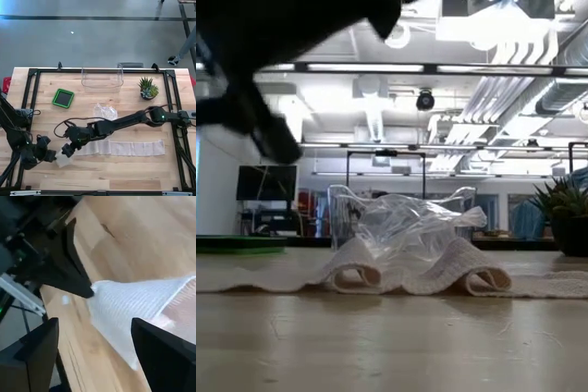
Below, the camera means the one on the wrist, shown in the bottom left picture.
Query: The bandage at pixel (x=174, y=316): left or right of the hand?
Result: right
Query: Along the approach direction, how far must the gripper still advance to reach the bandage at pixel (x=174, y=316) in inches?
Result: 2.4
